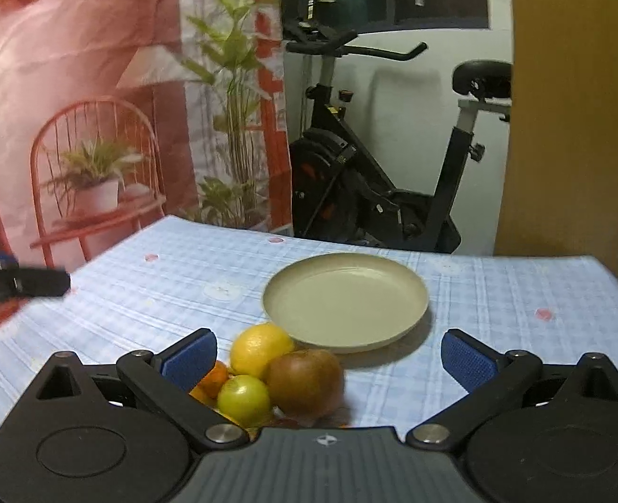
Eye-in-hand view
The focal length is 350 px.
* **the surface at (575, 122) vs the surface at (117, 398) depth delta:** 33.3cm
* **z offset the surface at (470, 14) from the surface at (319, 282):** 54.4cm
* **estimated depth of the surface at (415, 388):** 29.4cm
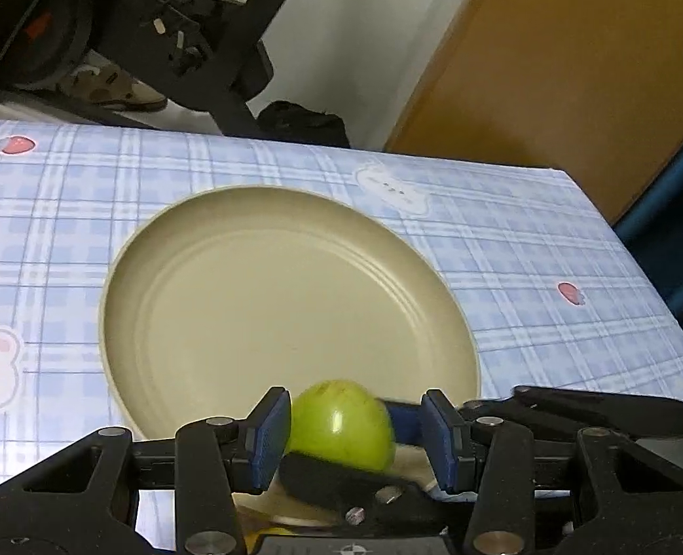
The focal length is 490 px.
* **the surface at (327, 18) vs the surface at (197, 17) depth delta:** 22.5cm
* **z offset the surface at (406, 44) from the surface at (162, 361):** 84.6cm
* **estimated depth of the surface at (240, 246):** 26.0cm
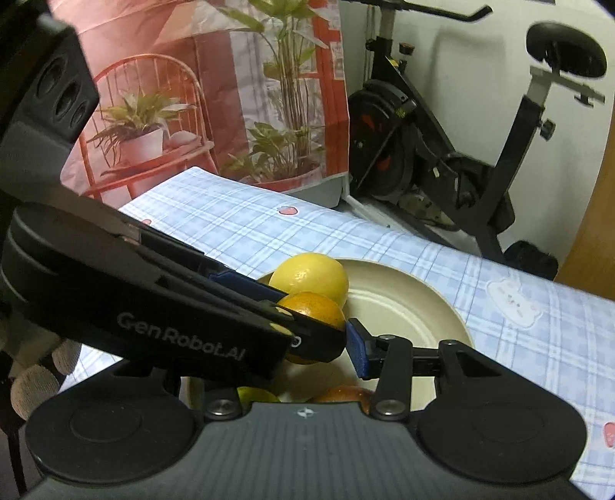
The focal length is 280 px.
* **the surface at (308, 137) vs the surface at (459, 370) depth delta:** 87.2cm
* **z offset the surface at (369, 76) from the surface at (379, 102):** 25.4cm
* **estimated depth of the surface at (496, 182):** 64.1cm
